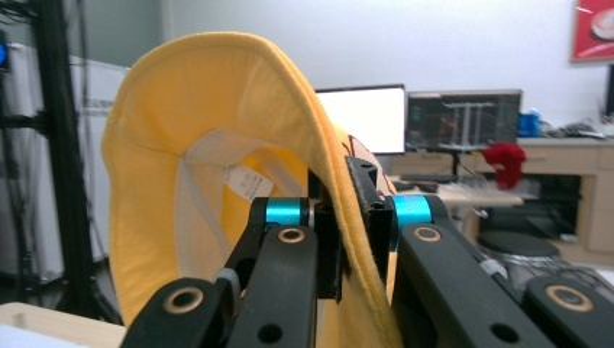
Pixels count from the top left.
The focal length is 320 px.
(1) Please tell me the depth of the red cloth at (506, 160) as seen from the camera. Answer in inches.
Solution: Around 51.7 in
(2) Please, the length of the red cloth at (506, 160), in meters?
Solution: Around 0.186 m
